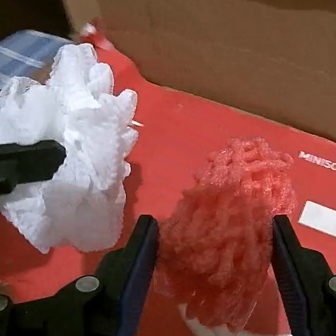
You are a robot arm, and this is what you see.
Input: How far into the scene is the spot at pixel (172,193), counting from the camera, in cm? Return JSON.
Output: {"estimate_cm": 24.3}
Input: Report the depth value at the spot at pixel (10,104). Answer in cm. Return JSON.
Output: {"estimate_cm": 11.1}
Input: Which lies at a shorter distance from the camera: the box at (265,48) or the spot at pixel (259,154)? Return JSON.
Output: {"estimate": "spot at pixel (259,154)"}
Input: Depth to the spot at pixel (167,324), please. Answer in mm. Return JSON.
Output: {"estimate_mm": 185}
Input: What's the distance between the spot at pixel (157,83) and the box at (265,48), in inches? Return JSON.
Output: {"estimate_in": 5.7}
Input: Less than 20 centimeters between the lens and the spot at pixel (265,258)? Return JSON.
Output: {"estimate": true}
